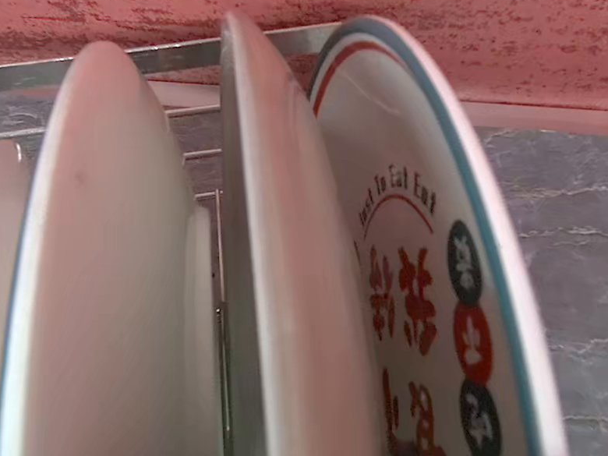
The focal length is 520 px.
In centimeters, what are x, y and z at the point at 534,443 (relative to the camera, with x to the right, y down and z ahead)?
(2.9, 2.5, 6.6)

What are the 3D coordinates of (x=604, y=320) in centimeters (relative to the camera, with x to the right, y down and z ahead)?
(16.1, 4.6, 27.5)

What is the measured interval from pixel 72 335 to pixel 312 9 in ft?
0.848

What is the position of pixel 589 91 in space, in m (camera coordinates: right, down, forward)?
(0.191, -0.085, 0.332)

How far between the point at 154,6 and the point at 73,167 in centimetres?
25.7

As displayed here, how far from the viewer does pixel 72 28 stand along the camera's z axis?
1.109 feet

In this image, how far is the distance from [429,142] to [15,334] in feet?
0.235

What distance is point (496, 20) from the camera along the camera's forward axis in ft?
0.937

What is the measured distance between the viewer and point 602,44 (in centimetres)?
29.3

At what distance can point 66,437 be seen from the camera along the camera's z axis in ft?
0.242

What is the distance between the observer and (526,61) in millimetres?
312

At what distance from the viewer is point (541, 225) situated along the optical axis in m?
0.298

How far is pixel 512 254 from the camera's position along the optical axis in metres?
0.073

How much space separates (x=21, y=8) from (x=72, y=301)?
31.5 centimetres

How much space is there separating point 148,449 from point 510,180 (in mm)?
273

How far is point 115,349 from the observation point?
0.087 metres

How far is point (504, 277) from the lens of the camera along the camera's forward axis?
72mm
